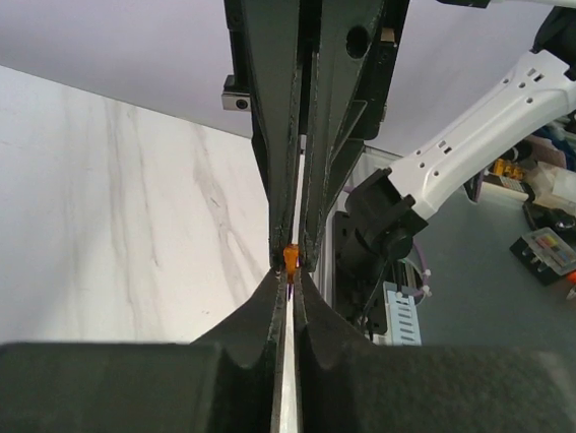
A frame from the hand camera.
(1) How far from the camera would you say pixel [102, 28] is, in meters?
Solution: 0.612 m
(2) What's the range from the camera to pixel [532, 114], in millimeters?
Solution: 382 mm
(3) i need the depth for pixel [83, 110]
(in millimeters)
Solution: 624 mm
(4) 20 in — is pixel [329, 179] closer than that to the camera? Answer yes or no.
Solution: yes
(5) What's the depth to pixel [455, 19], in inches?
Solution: 23.2 in
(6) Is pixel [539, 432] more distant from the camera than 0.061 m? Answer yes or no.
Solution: no
